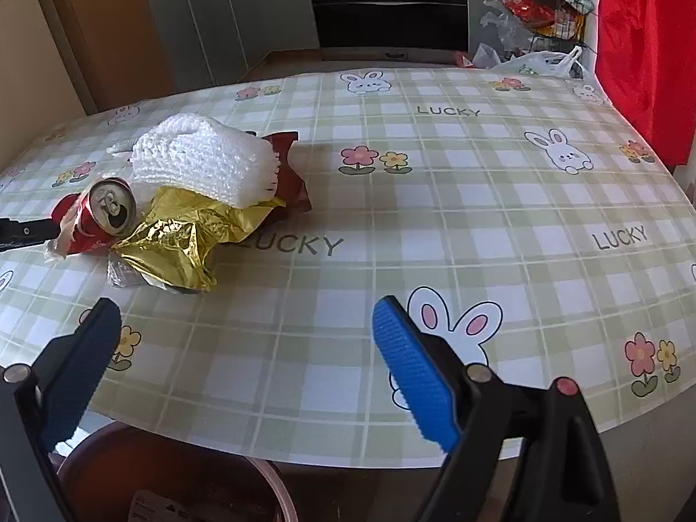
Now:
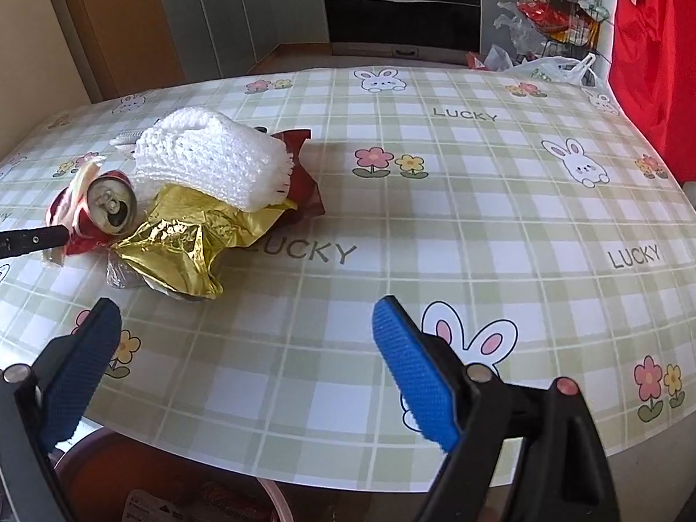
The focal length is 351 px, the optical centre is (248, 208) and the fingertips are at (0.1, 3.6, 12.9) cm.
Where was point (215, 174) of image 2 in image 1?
[206, 173]
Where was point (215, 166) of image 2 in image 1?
[206, 166]
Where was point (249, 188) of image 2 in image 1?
[238, 185]
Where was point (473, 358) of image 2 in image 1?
[460, 342]
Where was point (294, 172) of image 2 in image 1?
[281, 171]
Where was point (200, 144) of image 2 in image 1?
[192, 147]
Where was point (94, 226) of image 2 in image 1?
[96, 225]
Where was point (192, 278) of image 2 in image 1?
[188, 272]
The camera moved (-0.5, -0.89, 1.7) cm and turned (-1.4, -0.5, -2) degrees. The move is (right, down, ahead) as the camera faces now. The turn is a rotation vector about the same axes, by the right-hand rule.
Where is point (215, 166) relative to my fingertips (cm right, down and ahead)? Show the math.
Match in image 1: (206, 166)
Lens distortion: small
Without the rotation = (206, 166) rotated by (1.4, 0.5, 2) degrees = (211, 156)
Shift in y = 156 - 166 = -10 px
Pixels from centre = 156 - 208 = -52 px
Depth = (focal length · move down - pixels from centre · move ahead) / shift = (351 · (-0.89) - (-52) · 1.7) / (-10) = (-312.39 - (-88.4)) / (-10) = -223.99 / (-10) = 22.4 cm
Right of the camera = (x - centre x) · depth / focal length = (215 - 248) · 22.4 / 351 = -2.1 cm
Down from the camera = (y - centre y) · depth / focal length = (166 - 208) · 22.4 / 351 = -2.7 cm
Offset = (right, down, depth) - fingertips = (-2.1, -2.7, 22.4) - (0.1, 3.6, 12.9) = (-2.2, -6.3, 9.5) cm
Would closing now pinch that exact spot? no
